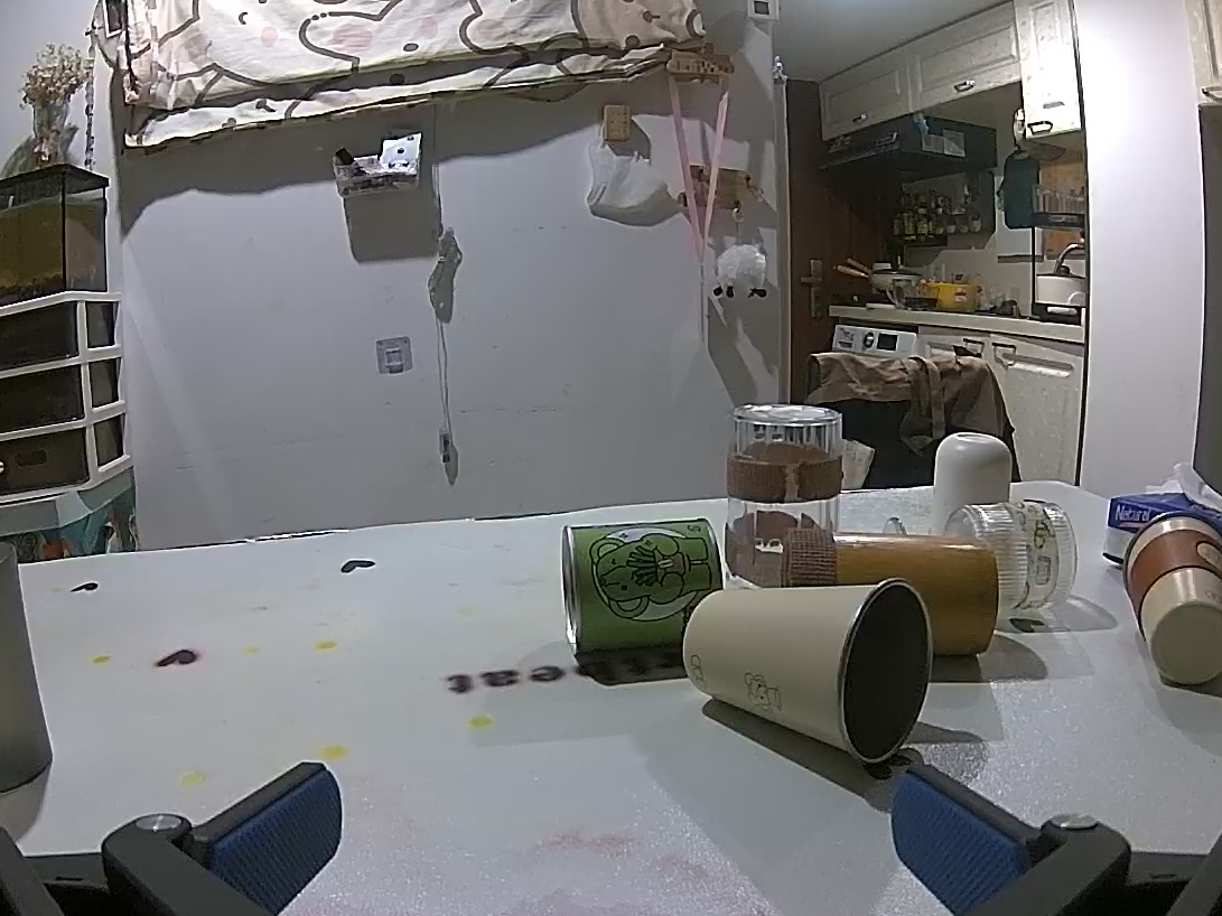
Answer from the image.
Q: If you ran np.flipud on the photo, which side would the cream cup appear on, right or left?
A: right
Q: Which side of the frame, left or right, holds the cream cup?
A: right
